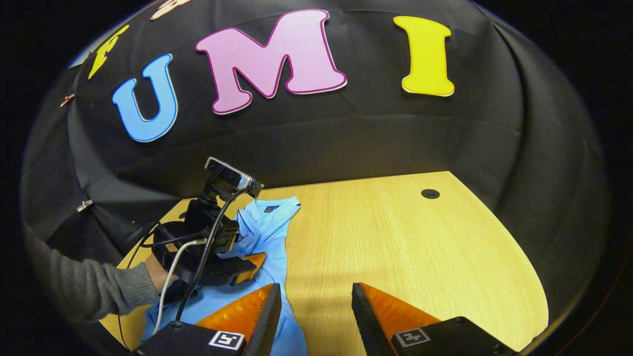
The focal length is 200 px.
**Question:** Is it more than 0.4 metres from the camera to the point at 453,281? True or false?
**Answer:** False.

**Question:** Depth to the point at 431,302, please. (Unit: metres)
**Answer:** 0.199 metres.

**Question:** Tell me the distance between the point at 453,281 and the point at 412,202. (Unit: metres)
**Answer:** 0.266 metres.

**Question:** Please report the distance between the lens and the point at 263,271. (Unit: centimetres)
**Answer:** 32.1 centimetres.

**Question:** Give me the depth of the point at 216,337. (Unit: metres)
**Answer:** 0.052 metres.

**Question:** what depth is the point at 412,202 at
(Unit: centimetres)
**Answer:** 45.9 centimetres.

